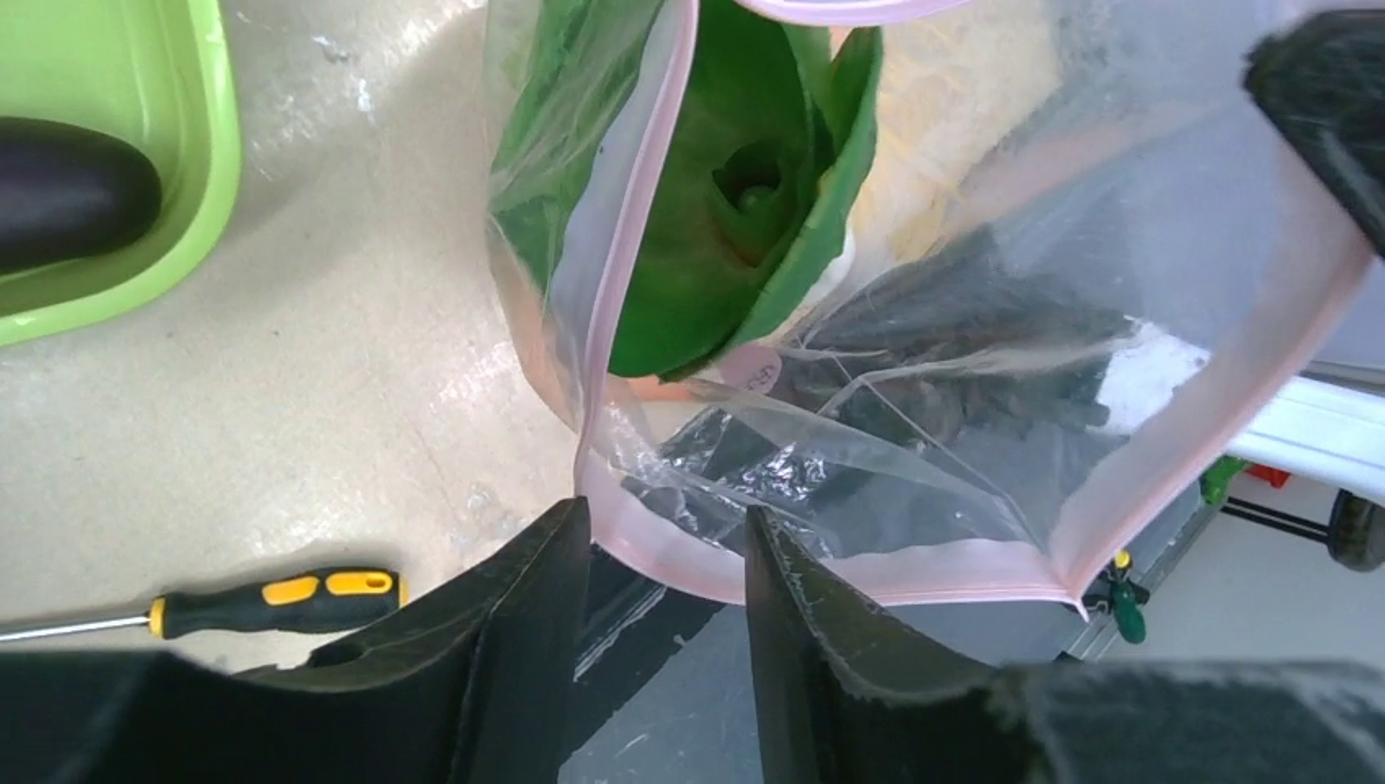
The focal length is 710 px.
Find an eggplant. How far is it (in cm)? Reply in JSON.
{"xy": [79, 180], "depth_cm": 23.0}
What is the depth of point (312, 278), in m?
0.312
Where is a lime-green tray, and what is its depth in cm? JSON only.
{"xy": [113, 64], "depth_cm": 25.8}
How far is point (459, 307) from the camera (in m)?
0.348
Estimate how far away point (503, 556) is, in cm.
10.6
